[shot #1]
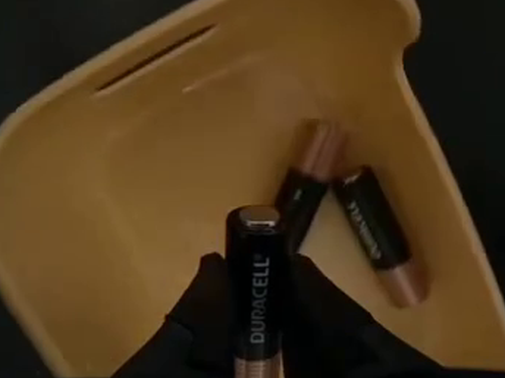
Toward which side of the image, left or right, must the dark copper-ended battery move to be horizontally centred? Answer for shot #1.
Left
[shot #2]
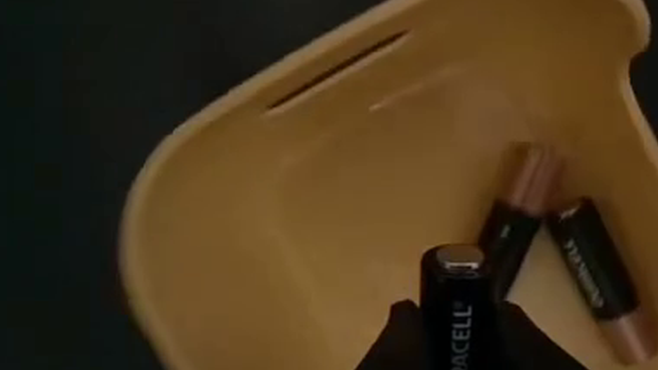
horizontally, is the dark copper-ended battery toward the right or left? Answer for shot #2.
Right
